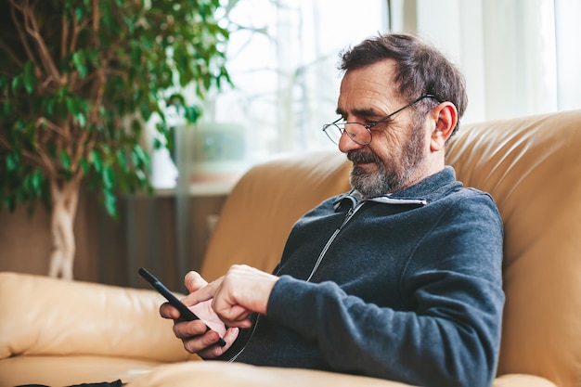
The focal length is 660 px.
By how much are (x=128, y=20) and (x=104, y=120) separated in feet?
1.45

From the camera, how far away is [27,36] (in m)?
2.92

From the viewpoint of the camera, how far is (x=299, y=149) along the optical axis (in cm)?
241

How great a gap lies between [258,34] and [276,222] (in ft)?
3.36

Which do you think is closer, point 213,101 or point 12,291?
point 12,291

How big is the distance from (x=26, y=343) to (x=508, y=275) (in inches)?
44.9

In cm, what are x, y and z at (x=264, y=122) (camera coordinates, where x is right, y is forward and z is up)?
(-10, 254, 27)

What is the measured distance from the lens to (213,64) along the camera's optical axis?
2.73 metres

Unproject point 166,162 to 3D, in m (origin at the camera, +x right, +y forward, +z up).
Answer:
(-0.57, 3.07, 0.14)

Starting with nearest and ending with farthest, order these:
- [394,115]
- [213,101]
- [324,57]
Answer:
[394,115] < [324,57] < [213,101]

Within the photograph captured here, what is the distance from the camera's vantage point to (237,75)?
262 centimetres

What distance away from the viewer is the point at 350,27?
7.13 feet

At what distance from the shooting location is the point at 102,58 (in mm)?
2516

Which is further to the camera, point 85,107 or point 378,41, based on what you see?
point 85,107

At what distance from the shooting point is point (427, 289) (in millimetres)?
944

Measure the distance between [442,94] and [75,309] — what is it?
1043 mm

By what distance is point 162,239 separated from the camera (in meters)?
3.12

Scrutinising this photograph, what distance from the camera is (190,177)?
274 cm

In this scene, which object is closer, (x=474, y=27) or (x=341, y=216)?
(x=341, y=216)

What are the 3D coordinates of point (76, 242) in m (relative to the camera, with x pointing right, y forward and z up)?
(-1.08, 3.34, -0.25)

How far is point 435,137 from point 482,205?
0.66 feet

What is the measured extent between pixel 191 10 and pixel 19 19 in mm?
1069

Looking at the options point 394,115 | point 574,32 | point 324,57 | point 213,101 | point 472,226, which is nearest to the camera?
point 472,226
